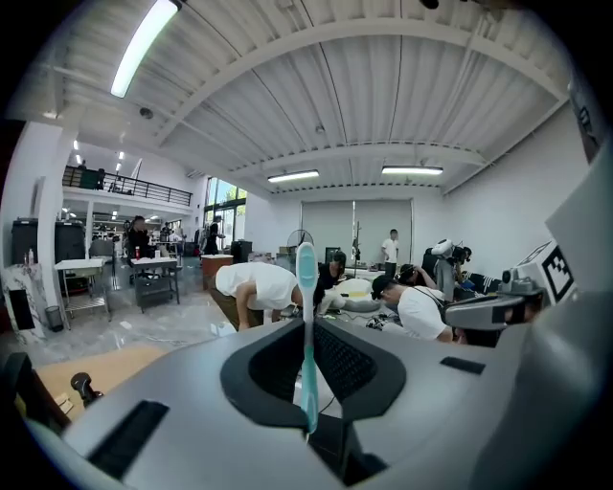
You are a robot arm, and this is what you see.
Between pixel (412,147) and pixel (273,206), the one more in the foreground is pixel (412,147).
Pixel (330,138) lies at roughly 2.1 meters from the camera.
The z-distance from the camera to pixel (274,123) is 1.8 meters.
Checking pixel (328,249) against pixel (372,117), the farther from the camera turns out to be pixel (328,249).
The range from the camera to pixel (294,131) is 2.0 meters.
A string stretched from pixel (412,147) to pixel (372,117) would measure 1.0 meters.
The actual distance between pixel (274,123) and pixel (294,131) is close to 0.4 meters.
